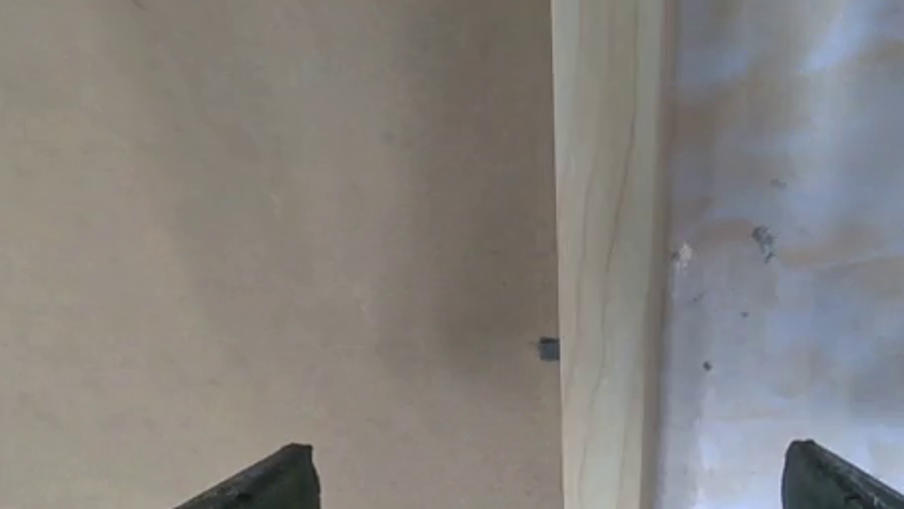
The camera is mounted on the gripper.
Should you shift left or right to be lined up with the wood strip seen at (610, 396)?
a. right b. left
a.
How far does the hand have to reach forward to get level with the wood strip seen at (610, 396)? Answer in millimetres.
18mm
